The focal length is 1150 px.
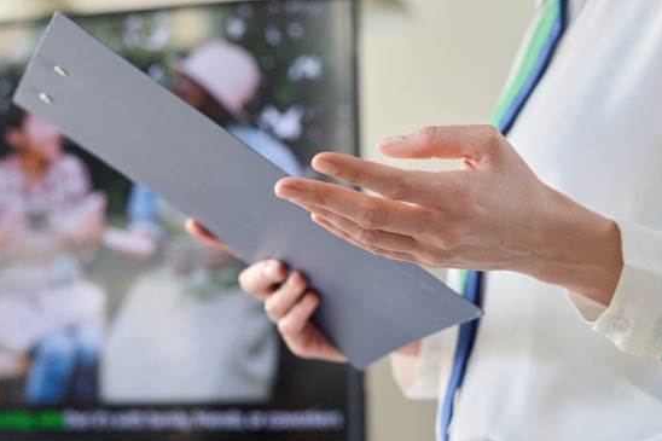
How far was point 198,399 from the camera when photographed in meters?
1.78

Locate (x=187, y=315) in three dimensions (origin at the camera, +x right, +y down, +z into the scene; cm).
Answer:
(-23, 15, 181)

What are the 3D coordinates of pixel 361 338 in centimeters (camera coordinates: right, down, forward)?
(3, 10, 101)

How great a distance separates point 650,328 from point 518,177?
0.50 ft

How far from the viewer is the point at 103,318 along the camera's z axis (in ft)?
6.03

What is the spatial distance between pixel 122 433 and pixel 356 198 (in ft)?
4.16

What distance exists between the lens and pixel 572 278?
710 mm

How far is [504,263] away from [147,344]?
4.00ft

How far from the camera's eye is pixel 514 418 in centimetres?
86

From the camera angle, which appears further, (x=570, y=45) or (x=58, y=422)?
(x=58, y=422)

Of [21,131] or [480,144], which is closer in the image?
[480,144]

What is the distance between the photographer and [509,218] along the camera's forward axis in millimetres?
648

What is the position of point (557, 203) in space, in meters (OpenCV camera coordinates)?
(0.13, -0.01, 0.67)

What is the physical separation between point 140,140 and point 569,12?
14.5 inches

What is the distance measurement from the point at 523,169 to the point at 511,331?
262mm

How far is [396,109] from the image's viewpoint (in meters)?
3.62

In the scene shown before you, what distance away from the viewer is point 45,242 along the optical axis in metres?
1.88

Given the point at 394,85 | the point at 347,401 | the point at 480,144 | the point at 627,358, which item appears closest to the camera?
the point at 480,144

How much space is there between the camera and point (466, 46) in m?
3.56

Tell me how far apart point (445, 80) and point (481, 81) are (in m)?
0.11

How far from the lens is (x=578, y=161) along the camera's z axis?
87 centimetres

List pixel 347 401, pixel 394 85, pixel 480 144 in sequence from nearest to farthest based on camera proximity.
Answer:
pixel 480 144 → pixel 347 401 → pixel 394 85

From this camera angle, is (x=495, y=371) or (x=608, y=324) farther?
(x=495, y=371)
